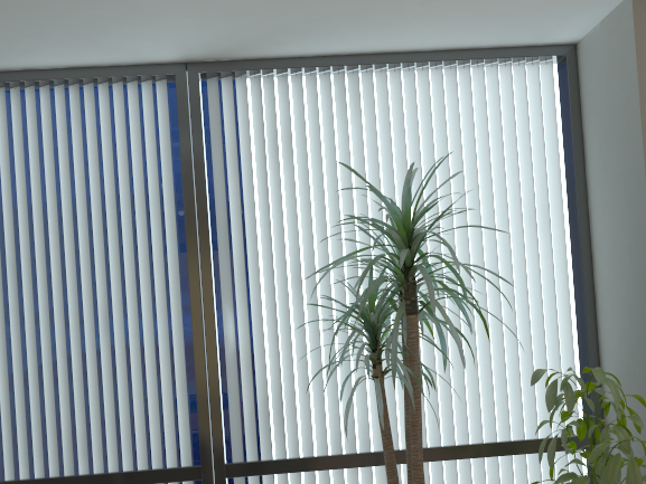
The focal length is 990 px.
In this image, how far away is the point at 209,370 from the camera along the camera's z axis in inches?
215

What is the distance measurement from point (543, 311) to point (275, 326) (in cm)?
155

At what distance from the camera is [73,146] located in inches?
223

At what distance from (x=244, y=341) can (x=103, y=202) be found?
3.70 feet

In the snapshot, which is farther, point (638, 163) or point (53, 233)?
point (53, 233)

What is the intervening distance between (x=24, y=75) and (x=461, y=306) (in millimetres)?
2720

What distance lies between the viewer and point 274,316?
5.61 meters

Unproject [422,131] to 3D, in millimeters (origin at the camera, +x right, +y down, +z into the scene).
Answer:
(580, -641, 5799)

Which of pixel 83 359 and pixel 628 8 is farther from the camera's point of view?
pixel 83 359

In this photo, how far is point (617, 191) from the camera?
523cm

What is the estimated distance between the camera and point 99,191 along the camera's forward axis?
5.61 m

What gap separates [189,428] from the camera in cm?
558

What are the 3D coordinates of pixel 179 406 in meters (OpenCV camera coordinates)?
(-0.81, 0.93, 5.55)

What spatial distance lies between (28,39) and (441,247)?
248 centimetres

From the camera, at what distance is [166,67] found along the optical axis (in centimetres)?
561

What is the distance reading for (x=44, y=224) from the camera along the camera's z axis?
18.5 ft

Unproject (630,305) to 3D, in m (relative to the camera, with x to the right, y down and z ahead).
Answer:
(1.60, 0.33, 5.11)

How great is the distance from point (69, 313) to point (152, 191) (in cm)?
83

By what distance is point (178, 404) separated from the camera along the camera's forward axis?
556 centimetres

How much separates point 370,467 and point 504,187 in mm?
1802
